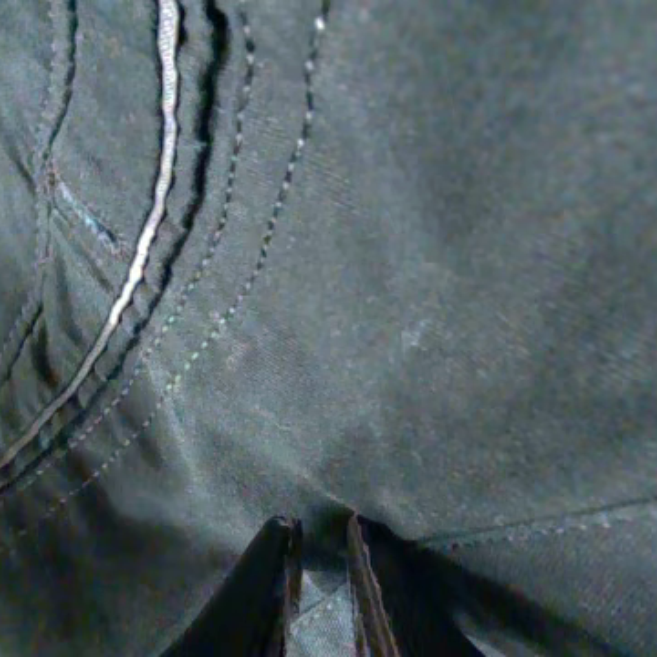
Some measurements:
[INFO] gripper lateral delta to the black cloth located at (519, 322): 1 in to the right
